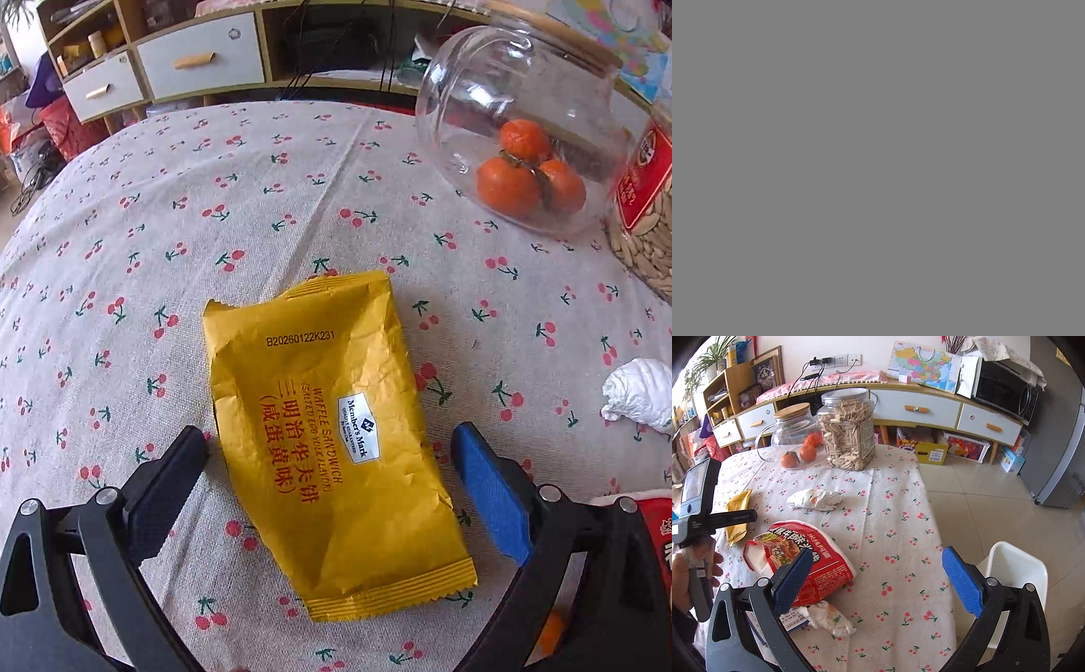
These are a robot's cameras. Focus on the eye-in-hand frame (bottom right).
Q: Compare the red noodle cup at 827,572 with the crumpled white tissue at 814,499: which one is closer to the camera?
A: red noodle cup
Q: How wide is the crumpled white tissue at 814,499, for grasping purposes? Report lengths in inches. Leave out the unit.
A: 1.3
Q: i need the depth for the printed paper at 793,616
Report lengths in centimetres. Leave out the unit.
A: 12.4
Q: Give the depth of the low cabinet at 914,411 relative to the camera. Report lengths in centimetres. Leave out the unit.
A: 69.0
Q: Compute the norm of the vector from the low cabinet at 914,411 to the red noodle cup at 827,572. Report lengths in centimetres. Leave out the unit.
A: 80.1
